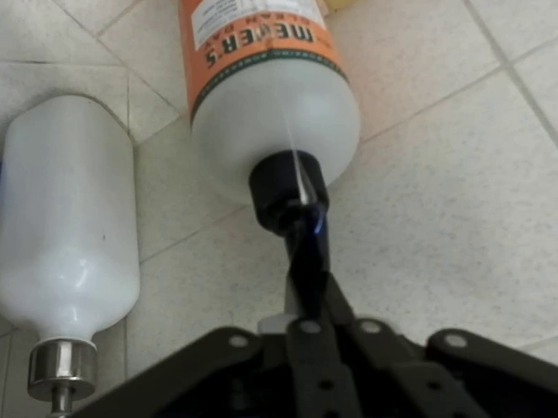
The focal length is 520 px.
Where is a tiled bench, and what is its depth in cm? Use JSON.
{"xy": [476, 221], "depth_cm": 19.1}
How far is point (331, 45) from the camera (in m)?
0.21
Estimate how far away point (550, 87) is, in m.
0.19
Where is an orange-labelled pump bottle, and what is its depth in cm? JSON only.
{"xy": [269, 109], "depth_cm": 18.5}
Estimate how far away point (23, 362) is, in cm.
33.6
